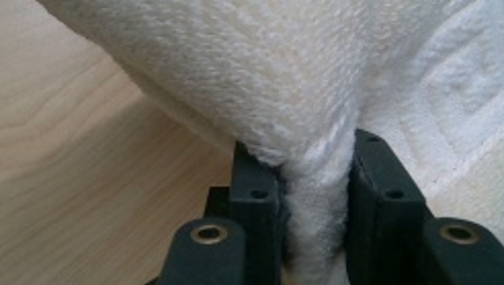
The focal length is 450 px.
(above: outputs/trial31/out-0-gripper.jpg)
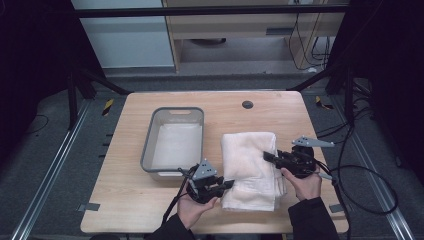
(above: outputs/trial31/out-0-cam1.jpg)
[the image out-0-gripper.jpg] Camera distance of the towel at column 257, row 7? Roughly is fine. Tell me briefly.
74 millimeters from the camera.

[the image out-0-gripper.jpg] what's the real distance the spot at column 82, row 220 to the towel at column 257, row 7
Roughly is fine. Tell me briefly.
Roughly 151 millimeters.

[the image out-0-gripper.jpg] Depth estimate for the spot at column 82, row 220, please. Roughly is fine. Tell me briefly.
The spot at column 82, row 220 sits about 193 millimeters away.

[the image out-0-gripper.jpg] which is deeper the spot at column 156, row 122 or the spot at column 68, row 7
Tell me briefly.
The spot at column 156, row 122, by depth.

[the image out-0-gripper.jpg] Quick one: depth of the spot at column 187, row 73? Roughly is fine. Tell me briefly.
That's 74 millimeters.

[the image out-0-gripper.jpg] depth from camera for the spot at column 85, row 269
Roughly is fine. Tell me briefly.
About 180 millimeters.

